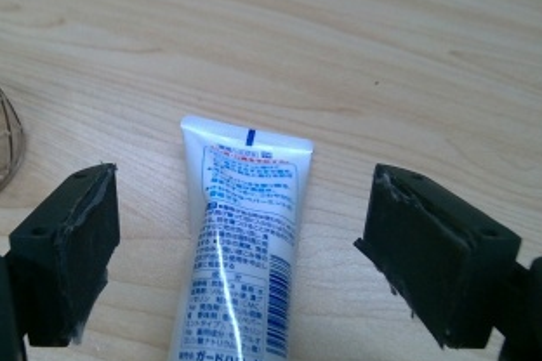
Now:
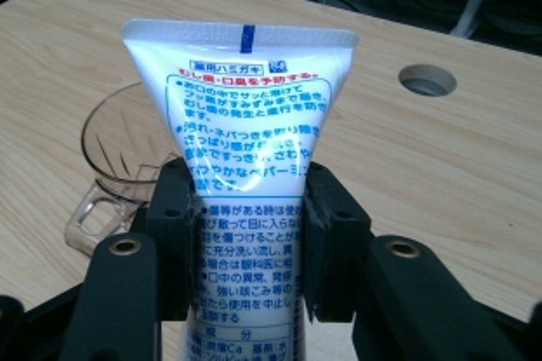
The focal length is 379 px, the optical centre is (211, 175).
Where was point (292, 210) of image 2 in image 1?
moved
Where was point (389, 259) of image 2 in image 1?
on the gripper
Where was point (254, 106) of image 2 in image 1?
moved
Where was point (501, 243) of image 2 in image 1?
[367, 107]
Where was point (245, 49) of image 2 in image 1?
moved
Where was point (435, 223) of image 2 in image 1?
[292, 94]
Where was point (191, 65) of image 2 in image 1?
moved
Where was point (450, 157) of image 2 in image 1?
[310, 12]
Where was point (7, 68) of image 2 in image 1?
out of view
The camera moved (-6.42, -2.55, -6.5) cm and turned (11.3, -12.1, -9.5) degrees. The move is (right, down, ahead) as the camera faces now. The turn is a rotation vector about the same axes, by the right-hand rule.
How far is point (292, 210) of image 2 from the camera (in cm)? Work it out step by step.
Same point in image 1: it moved, so can't triangulate
Depth ≈ 8.8 cm
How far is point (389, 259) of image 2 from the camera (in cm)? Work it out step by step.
Same point in image 1: it moves with the camera, so can't triangulate
Depth ≈ 6.8 cm
